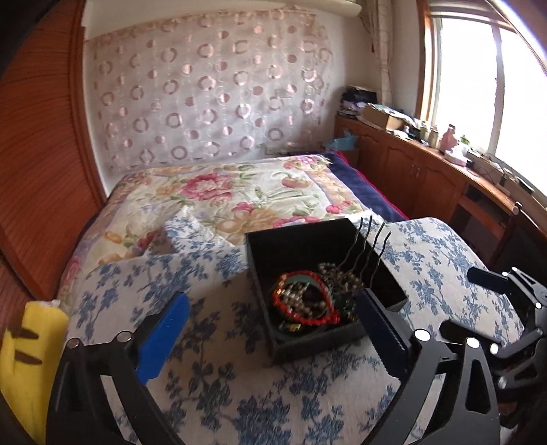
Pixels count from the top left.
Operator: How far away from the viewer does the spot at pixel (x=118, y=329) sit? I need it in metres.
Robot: Approximately 0.176 m.
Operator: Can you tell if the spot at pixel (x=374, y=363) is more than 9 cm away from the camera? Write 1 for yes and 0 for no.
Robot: 1
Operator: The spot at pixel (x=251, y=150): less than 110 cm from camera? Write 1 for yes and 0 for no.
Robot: 0
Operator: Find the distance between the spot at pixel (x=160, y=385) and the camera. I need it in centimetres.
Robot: About 13.8 cm.
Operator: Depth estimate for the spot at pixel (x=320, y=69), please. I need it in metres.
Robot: The depth is 1.544 m.
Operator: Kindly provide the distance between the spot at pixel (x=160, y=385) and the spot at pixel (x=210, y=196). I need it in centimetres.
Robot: 90.2 cm
